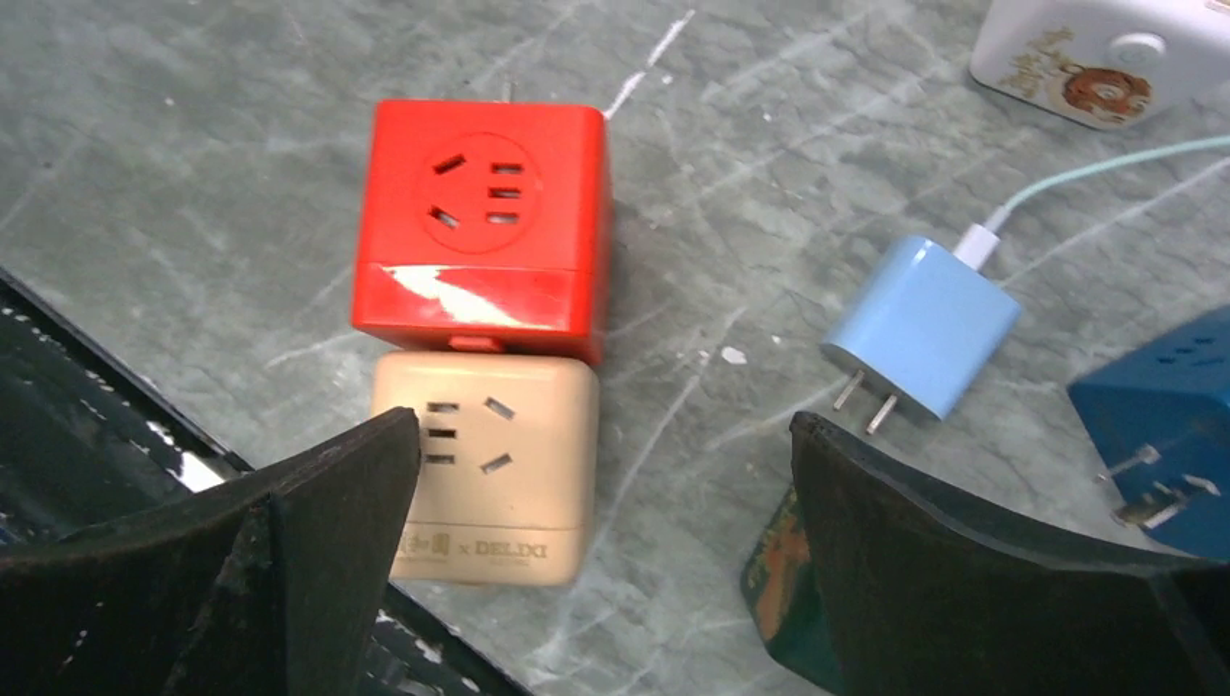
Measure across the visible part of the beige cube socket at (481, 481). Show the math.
Physical size ≈ 5.6 cm
Endpoints: (478, 583), (487, 355)
Size in pixels = √((487 − 478)² + (583 − 355)²) = 228 px
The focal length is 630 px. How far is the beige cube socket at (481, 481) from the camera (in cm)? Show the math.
Distance from the camera = focal length × physical size ÷ size in pixels = 630 × 5.6 ÷ 228 = 15.5 cm
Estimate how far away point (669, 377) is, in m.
0.215
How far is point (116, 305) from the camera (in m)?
0.218
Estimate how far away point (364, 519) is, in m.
0.117
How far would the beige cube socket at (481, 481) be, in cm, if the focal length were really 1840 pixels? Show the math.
Distance from the camera = focal length × physical size ÷ size in pixels = 1840 × 5.6 ÷ 228 = 45.2 cm
